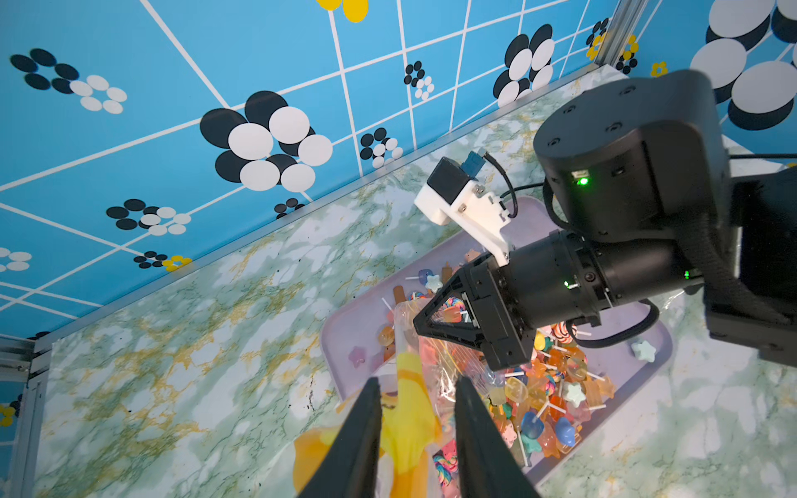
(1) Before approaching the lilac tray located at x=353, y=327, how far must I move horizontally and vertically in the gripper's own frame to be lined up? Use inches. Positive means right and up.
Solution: (-3.2, -7.5)
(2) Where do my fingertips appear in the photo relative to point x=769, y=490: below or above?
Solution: above
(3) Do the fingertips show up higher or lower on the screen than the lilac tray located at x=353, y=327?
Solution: lower
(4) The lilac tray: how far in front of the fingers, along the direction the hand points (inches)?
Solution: 8.9
